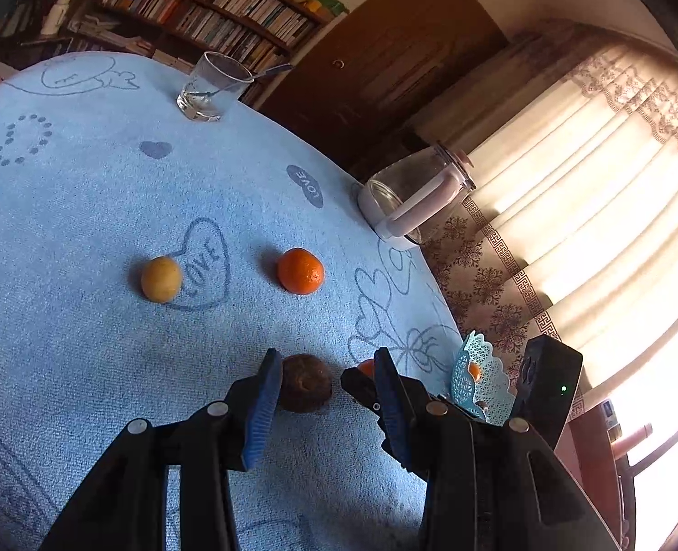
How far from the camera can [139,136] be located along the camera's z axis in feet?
0.59

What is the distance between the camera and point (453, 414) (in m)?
0.07

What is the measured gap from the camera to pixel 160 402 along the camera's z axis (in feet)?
0.36

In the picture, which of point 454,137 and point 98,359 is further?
point 454,137

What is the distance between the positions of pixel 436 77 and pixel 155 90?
2005mm

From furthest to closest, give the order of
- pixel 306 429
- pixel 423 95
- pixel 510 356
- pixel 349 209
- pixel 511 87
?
1. pixel 423 95
2. pixel 511 87
3. pixel 510 356
4. pixel 349 209
5. pixel 306 429

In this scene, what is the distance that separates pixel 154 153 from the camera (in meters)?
0.19

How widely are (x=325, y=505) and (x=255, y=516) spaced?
0.172ft

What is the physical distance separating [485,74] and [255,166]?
5.816ft

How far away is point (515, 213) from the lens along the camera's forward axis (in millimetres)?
907

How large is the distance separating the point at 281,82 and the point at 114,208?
187.5 cm

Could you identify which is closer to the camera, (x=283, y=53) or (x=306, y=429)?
(x=306, y=429)

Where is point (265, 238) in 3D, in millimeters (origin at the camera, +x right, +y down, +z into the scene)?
(-66, -34, 244)

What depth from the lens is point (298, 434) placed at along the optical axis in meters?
0.16

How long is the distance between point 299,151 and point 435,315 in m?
0.35

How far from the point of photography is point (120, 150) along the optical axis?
0.520 ft

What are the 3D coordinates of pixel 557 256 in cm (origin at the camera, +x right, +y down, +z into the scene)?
(73.5, -6.8, 72.8)

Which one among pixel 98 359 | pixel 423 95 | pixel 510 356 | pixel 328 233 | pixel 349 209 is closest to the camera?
pixel 98 359

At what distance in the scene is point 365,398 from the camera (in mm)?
178

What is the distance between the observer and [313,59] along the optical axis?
1.43 metres

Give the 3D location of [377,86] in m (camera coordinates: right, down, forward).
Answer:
(0.277, -1.306, 1.606)

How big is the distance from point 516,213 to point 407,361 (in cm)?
91.3
